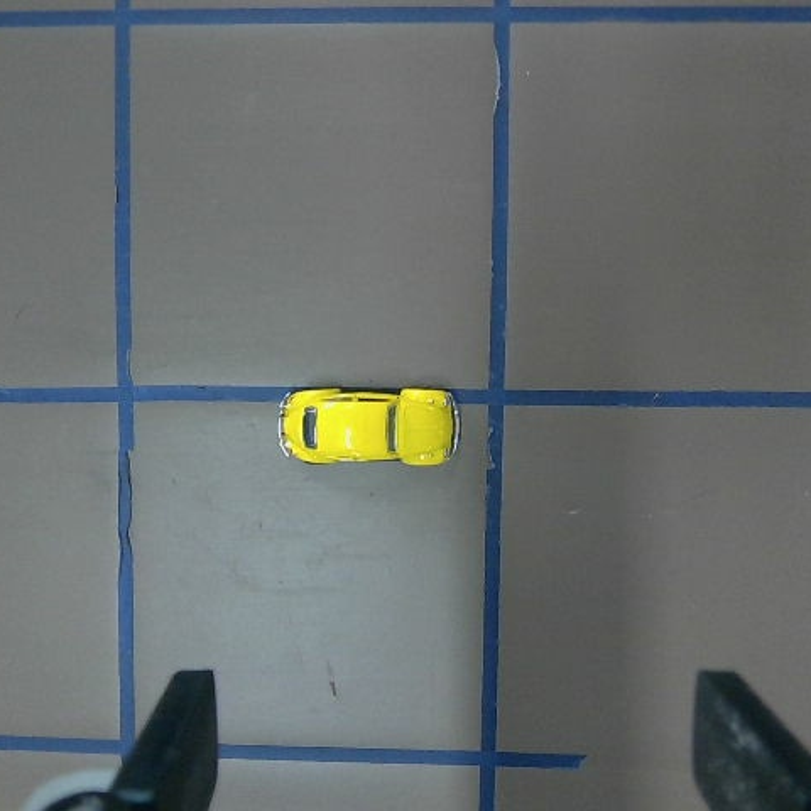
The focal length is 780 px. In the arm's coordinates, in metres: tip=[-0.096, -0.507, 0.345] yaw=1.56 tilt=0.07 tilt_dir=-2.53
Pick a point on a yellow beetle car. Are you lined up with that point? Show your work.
Yellow beetle car: at (328, 426)
Where the gripper would land: (431, 471)
Error right in the picture ≈ -0.062 m
Error up in the picture ≈ 0.033 m
Picture right, in the arm's axes = (cos(yaw), sin(yaw)) = (cos(1.56), sin(1.56)) = (0.011, 1.000)
Picture up, in the arm's axes = (-sin(yaw), cos(yaw)) = (-1.000, 0.011)
Move = error right × picture right + error up × picture up = -0.062 × (0.011, 1.000) + 0.033 × (-1.000, 0.011) = (-0.034, -0.062) m
New position = tip + move = (-0.096, -0.507) + (-0.034, -0.062) = (-0.130, -0.569) m
Distance to move = √((-0.034)² + (-0.062)²) = 0.071 m
Lined up (within 0.02 m)? 0.071 ≥ 0.02, so no
